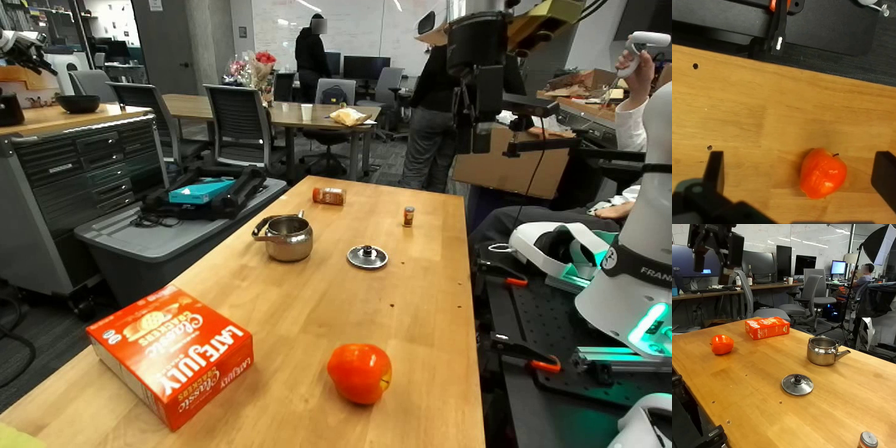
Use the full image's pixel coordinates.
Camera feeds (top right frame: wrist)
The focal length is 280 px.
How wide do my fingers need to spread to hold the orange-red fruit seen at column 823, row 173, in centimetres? 7.7
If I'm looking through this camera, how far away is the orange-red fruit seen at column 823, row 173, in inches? 17.8
